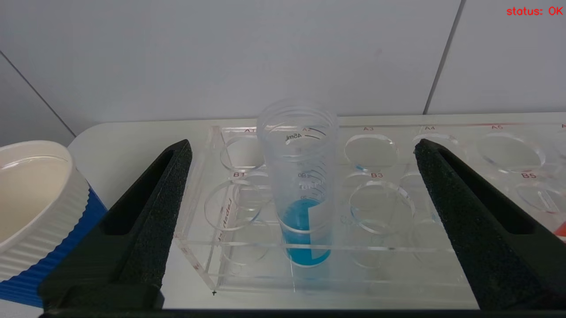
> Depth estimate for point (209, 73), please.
27.1 cm
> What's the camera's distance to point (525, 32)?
22.0 cm
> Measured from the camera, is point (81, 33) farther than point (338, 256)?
Yep
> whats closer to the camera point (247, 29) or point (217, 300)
Point (217, 300)
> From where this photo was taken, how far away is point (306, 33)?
23.4 cm
